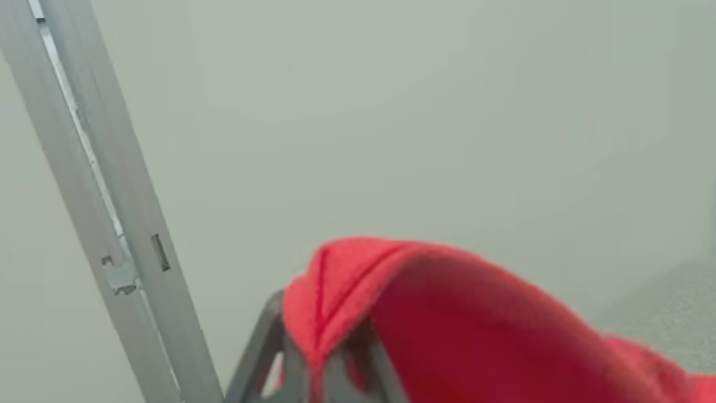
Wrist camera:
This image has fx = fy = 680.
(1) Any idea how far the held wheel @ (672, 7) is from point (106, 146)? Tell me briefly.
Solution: I'd need a view that shows the held wheel, and this one doesn't.
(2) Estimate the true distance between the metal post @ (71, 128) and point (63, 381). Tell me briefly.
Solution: distance from the metal post @ (71, 128) to point (63, 381) is roughly 21.3 centimetres
